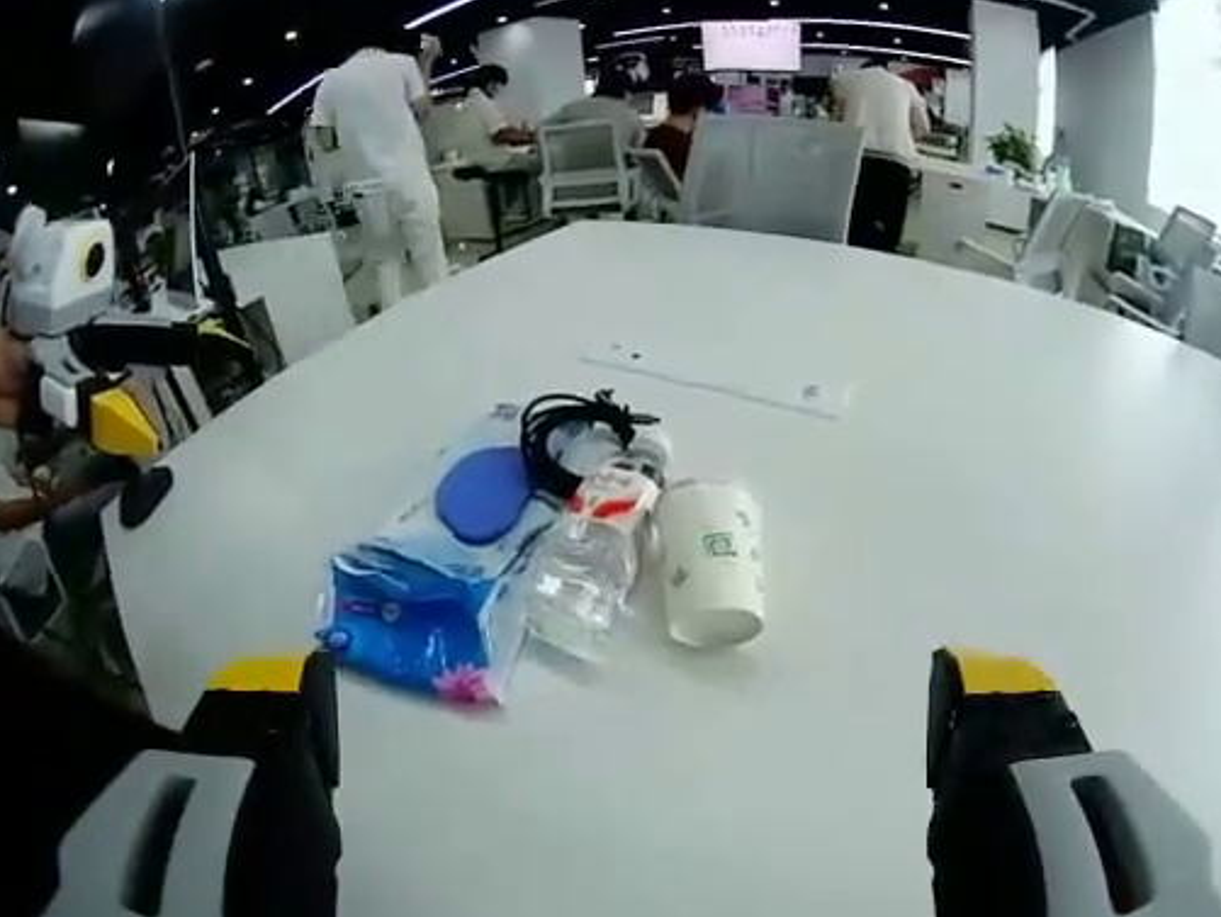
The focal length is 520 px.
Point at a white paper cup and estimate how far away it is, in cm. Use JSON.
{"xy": [713, 560], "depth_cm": 27.0}
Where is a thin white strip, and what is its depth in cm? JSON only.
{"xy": [718, 380], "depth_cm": 53.1}
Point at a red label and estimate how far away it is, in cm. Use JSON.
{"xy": [616, 507], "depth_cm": 31.6}
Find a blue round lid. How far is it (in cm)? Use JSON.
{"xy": [487, 487], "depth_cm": 40.3}
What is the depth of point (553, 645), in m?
0.30
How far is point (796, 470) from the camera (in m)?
0.41
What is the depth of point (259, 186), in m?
4.14
